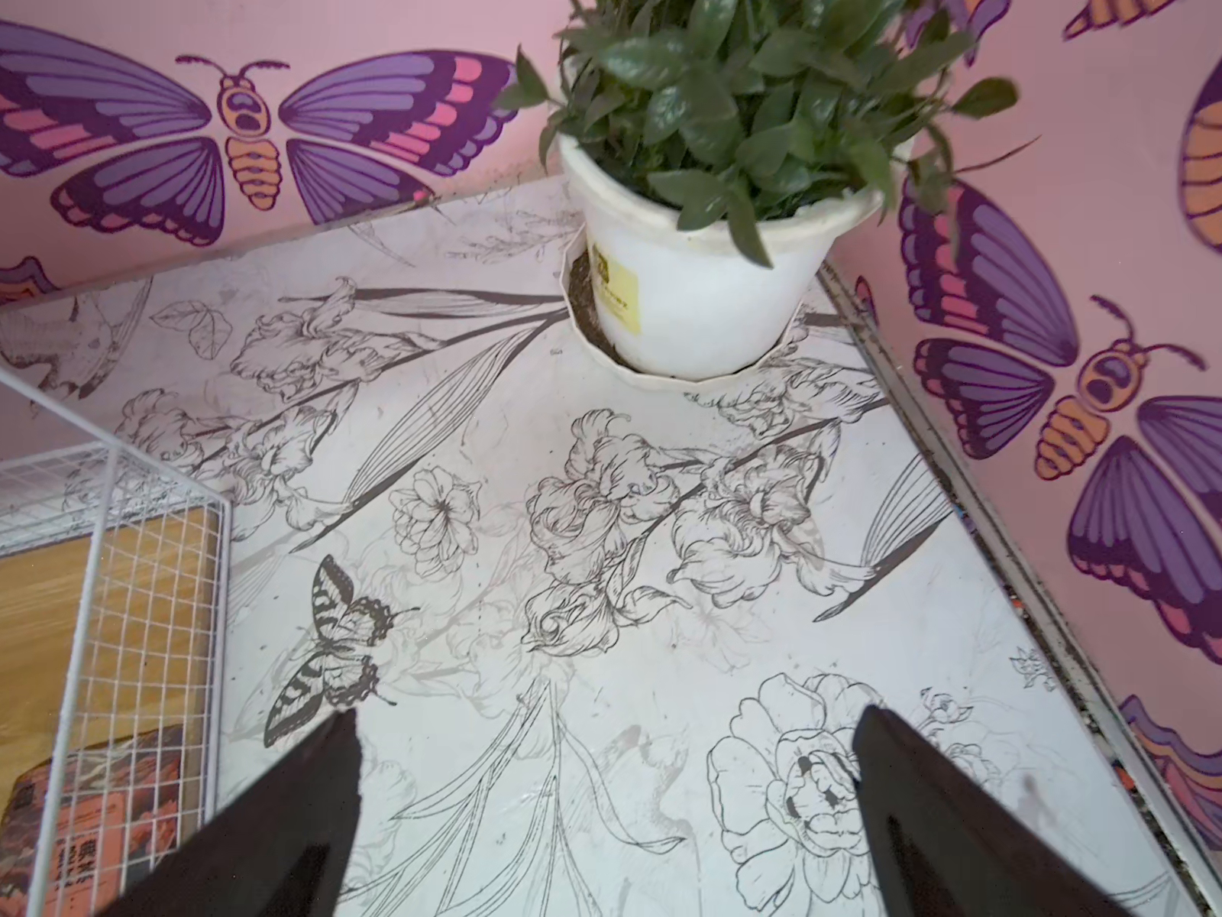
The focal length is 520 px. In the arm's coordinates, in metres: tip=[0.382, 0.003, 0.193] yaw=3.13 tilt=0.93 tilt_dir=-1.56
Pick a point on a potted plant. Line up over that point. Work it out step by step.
Potted plant: pixel (750, 112)
Spot straight below the gripper: (619, 733)
Offset right in the picture ≈ 0.050 m
Offset up in the picture ≈ 0.195 m
Picture right, in the arm's axes = (cos(yaw), sin(yaw)) = (cos(3.13), sin(3.13)) = (-1.000, 0.012)
Picture up, in the arm's axes = (-sin(yaw), cos(yaw)) = (-0.012, -1.000)
Move = offset right × picture right + offset up × picture up = 0.050 × (-1.000, 0.012) + 0.195 × (-0.012, -1.000) = (-0.052, -0.194) m
Goal = tip + move = (0.382, 0.003) + (-0.052, -0.194) = (0.330, -0.191) m
Length of the move = √((-0.052)² + (-0.194)²) = 0.201 m
Lined up already (within 0.02 m)? 0.201 ≥ 0.02, so no
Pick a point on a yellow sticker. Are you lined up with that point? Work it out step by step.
Yellow sticker: pixel (612, 278)
Spot straight below the gripper: (619, 733)
Offset right in the picture ≈ -0.003 m
Offset up in the picture ≈ 0.207 m
Picture right, in the arm's axes = (cos(yaw), sin(yaw)) = (cos(3.13), sin(3.13)) = (-1.000, 0.012)
Picture up, in the arm's axes = (-sin(yaw), cos(yaw)) = (-0.012, -1.000)
Move = offset right × picture right + offset up × picture up = -0.003 × (-1.000, 0.012) + 0.207 × (-0.012, -1.000) = (0.001, -0.207) m
Goal = tip + move = (0.382, 0.003) + (0.001, -0.207) = (0.383, -0.204) m
Length of the move = √(0.001² + (-0.207)²) = 0.207 m
Lined up (within 0.02 m)? 0.207 ≥ 0.02, so no
